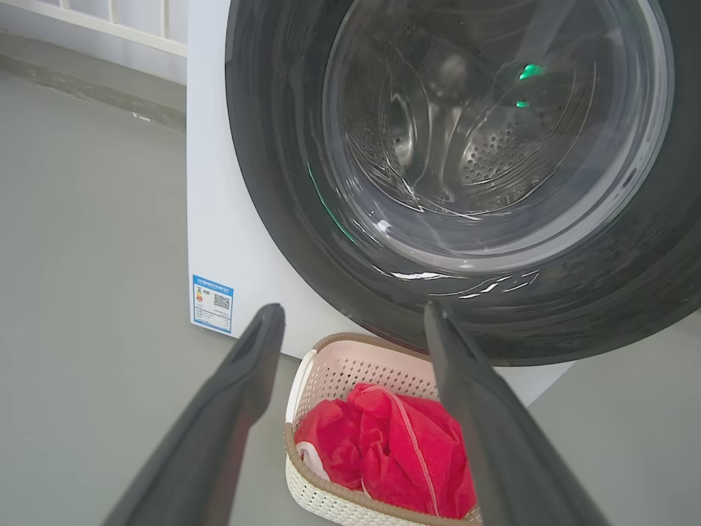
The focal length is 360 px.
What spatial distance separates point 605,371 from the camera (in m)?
0.91

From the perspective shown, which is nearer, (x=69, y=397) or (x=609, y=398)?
(x=69, y=397)

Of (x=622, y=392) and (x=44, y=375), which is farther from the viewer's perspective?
(x=622, y=392)

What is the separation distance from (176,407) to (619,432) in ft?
3.02

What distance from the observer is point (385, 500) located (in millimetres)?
439

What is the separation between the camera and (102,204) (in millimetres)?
793

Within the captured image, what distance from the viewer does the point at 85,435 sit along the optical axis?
0.45 meters

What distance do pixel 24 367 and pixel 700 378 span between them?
5.533 ft

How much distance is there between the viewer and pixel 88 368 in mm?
516

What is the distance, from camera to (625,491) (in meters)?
0.63

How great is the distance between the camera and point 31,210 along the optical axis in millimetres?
713

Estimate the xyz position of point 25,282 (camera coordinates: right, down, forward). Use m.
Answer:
(-0.559, 0.033, 0.589)

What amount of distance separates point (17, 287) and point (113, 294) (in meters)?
0.15

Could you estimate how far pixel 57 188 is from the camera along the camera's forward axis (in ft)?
2.57

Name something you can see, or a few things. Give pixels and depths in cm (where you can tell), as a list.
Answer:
- blue label [213, 304]: 59.8 cm
- door [280, 182]
- white railing [105, 14]

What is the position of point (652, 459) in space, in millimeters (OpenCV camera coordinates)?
(670, 434, 718)

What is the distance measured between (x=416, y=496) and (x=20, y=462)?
495 mm
